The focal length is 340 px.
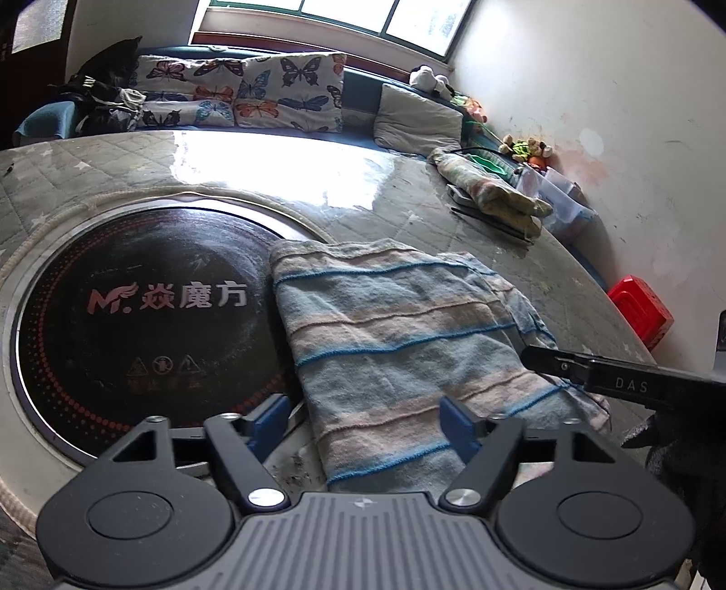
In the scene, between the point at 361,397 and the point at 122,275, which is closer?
the point at 361,397

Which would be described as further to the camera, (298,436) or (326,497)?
(298,436)

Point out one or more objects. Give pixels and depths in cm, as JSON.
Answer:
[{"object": "round induction cooker", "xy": [150, 317], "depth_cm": 17.8}, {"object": "striped towel", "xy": [399, 344], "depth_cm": 19.7}]

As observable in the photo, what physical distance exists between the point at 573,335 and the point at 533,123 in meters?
2.137

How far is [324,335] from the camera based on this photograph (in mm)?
184

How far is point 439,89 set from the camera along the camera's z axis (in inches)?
72.29

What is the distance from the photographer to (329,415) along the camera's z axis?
0.154 m

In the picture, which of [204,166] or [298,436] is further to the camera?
[204,166]

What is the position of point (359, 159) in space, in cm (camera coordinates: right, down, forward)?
(-0.9, -23.8, 46.6)

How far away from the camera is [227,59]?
3.959 feet

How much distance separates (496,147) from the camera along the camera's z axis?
1903mm

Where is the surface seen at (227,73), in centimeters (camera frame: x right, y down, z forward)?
(-69.1, -122.7, 123.9)

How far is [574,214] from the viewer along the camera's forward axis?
1.410 metres

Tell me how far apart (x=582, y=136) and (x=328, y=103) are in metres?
1.492

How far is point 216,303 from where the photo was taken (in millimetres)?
205

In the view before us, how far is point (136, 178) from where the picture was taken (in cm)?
26.6

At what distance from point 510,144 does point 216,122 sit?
5.840 ft

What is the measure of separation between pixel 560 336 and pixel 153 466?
14.12 inches
